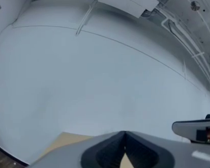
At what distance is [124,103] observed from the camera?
2.907 feet

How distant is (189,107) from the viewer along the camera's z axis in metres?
1.150

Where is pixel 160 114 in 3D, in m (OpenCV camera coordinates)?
(0.870, 0.467, 0.939)

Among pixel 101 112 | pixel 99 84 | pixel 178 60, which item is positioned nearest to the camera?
pixel 101 112

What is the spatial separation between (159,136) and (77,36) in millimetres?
1934

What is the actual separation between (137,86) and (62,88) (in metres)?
0.918

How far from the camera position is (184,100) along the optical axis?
1.144 meters

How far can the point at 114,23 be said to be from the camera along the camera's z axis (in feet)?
3.941

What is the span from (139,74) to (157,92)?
1.362 ft

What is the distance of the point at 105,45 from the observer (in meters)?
1.036

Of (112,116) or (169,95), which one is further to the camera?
(169,95)

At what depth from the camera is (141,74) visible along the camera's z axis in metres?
1.039

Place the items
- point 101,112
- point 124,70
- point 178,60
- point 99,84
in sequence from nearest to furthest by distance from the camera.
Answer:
point 101,112 < point 99,84 < point 124,70 < point 178,60

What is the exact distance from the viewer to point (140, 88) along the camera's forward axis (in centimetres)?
97.6

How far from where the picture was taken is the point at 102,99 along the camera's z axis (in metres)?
0.853

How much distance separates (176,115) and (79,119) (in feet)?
5.532

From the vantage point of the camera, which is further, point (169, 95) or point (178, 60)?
point (178, 60)

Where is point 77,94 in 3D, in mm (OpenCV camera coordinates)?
(-298, 113, 820)

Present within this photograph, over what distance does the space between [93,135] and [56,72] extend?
2.663 ft

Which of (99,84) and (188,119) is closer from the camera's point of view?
(99,84)

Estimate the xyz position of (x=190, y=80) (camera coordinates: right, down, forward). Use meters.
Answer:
(2.423, -0.208, 1.380)

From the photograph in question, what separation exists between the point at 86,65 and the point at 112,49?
43.7 cm

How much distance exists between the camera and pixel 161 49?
4.319 ft
